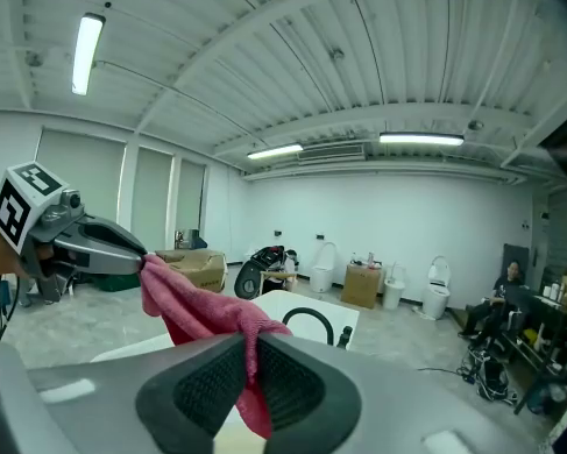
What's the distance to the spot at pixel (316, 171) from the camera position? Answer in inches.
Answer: Approximately 158.9 in.
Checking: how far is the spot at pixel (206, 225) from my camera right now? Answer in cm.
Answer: Looks like 416.4 cm.
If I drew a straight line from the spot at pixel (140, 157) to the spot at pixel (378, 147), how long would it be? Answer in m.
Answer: 4.827 m or so.
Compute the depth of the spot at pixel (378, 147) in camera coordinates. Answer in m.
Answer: The depth is 3.419 m.
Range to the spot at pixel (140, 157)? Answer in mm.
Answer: The camera is 2731 mm from the spot at pixel (140, 157).
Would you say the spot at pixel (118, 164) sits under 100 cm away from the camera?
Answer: No.
